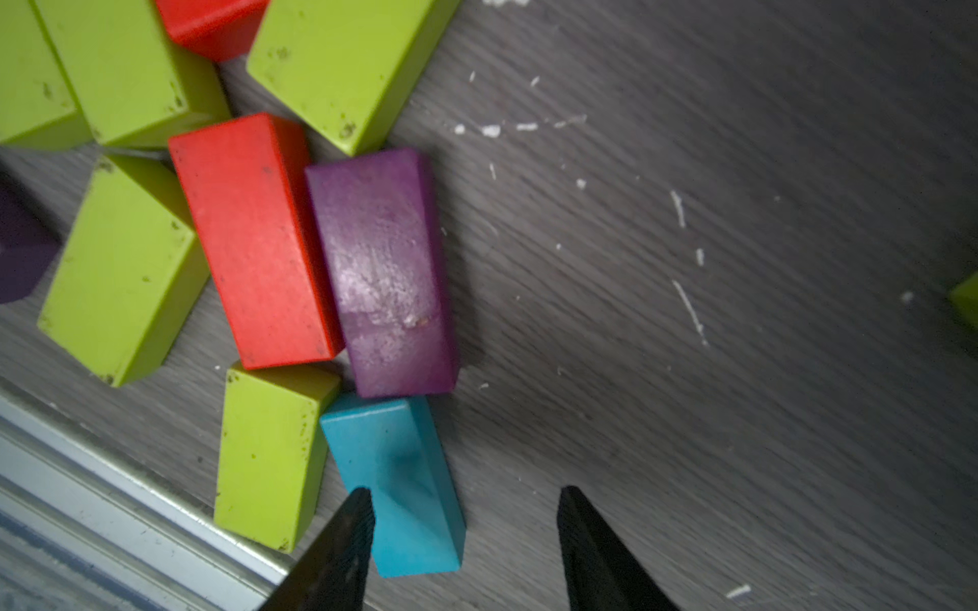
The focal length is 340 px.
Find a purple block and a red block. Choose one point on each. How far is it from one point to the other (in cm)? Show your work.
Purple block: pixel (387, 275), depth ~ 8.7 cm
Red block: pixel (253, 238), depth ~ 8.8 cm
Gap in the image plane ~ 3.6 cm
Depth gap = 8.8 - 8.7 = 0.1 cm
Straight-line distance = sqrt(gap in the image plane**2 + depth gap**2) = sqrt(3.6**2 + 0.1**2) = 3.6 cm
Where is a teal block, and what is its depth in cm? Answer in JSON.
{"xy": [394, 476], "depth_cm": 10.4}
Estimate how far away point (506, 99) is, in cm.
8.5
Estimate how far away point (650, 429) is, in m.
0.103
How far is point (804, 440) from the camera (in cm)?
9.8
